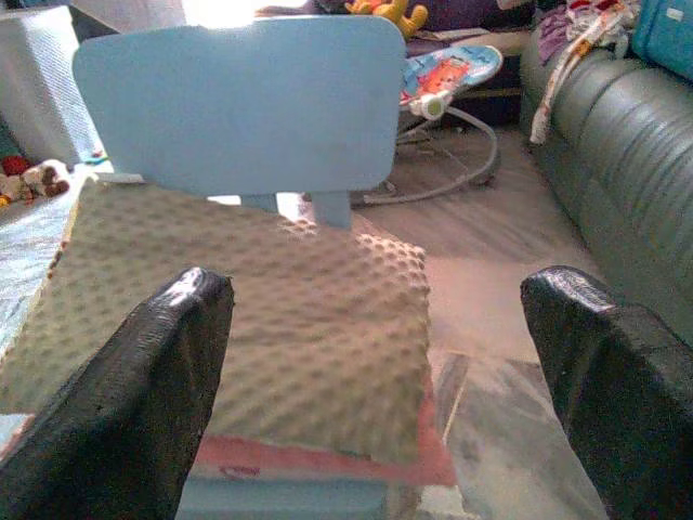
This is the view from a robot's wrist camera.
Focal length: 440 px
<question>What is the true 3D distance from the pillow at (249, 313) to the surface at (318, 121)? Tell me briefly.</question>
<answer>Best guess: 22.9 cm.</answer>
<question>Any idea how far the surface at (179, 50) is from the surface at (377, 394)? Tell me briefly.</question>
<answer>approx 41.3 cm</answer>
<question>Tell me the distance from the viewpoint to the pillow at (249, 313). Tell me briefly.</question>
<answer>Roughly 43.2 cm from the viewpoint.</answer>
